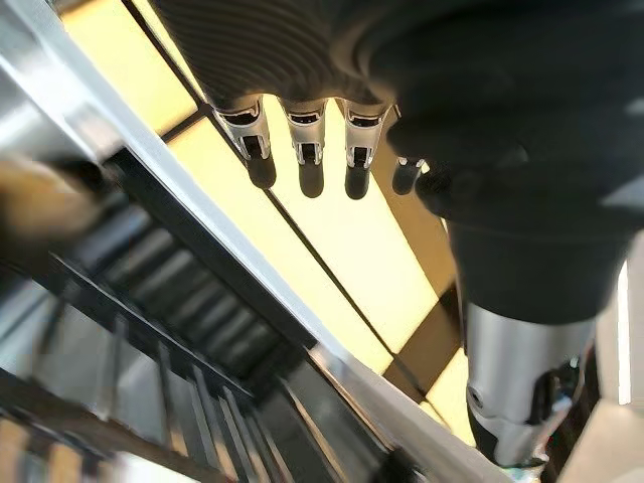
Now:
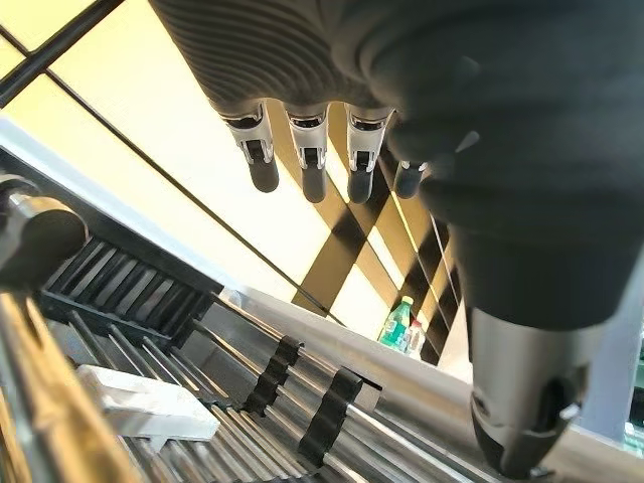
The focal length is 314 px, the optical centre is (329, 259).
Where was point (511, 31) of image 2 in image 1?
on the gripper
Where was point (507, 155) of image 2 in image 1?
on the gripper
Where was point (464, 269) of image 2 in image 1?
on the gripper
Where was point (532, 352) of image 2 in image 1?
on the gripper
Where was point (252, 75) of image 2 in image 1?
on the gripper
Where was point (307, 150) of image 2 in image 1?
on the gripper
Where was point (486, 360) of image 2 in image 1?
on the gripper
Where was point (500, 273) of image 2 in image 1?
on the gripper
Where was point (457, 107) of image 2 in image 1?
on the gripper
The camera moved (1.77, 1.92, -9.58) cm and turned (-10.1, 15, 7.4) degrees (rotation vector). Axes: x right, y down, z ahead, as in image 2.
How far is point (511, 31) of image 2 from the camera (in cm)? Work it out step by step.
Match in image 1: it moves with the camera, so can't triangulate
Depth by eye ≈ 4.5 cm
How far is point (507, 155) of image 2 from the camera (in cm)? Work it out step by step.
Match in image 1: it moves with the camera, so can't triangulate
Depth by eye ≈ 5.3 cm
